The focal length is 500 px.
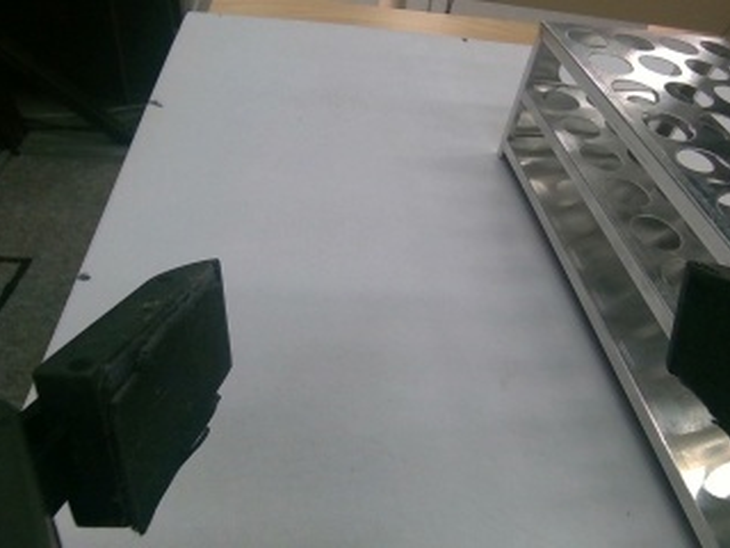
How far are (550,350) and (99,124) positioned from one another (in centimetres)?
134.7

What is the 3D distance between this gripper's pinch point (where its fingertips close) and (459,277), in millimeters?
98

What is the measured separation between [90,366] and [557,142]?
20.3 cm

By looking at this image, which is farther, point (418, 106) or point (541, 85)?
point (418, 106)

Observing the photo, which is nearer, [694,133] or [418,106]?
[694,133]

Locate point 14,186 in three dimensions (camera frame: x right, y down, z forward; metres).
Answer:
(-0.801, -0.202, 1.175)

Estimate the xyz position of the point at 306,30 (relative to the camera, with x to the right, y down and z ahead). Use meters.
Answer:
(-0.041, -0.173, 0.353)

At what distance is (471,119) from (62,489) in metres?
0.280

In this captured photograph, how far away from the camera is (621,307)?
181 millimetres

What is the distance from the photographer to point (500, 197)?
0.812 ft

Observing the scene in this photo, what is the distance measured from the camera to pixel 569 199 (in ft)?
0.725

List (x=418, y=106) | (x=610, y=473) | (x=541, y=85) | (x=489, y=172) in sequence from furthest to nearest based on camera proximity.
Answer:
(x=418, y=106) > (x=489, y=172) > (x=541, y=85) > (x=610, y=473)

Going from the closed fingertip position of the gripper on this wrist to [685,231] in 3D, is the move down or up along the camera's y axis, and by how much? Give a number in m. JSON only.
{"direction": "up", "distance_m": 0.020}

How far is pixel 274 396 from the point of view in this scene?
163mm

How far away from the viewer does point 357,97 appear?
0.975 ft

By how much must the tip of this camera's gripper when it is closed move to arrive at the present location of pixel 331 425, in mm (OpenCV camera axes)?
(-28, 42, 47)

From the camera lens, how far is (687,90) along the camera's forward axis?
0.614 ft

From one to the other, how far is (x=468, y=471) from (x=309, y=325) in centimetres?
7.5

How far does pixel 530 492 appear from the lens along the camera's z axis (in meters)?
0.149

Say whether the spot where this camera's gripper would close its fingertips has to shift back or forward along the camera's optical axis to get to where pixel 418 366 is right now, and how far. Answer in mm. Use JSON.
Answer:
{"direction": "forward", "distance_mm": 64}

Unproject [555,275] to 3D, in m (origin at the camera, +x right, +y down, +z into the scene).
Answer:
(0.084, 0.000, 0.214)

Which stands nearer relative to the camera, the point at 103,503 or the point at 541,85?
the point at 103,503

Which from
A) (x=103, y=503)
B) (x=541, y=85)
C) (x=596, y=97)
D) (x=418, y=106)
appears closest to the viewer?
(x=103, y=503)

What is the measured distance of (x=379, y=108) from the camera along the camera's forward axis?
29.2 cm

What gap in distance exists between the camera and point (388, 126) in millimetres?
279

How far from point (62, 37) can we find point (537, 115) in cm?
130.4

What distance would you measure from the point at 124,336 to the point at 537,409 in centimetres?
14.2
